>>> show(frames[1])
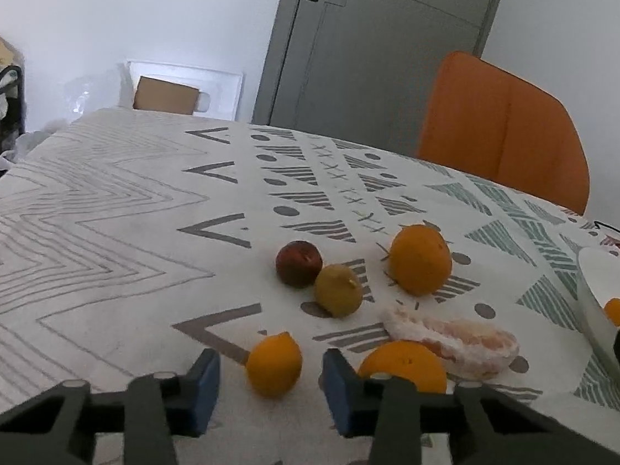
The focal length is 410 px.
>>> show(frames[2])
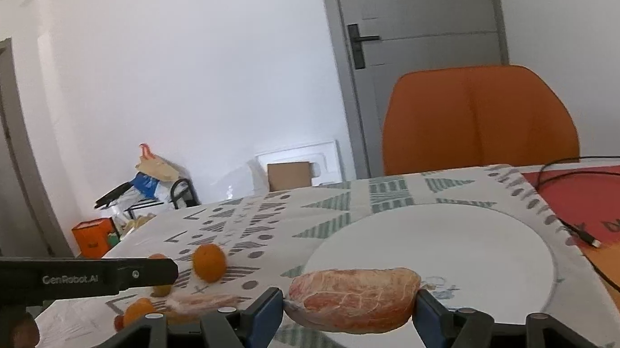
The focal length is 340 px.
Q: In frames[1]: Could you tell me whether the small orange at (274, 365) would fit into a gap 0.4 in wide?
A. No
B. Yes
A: A. No
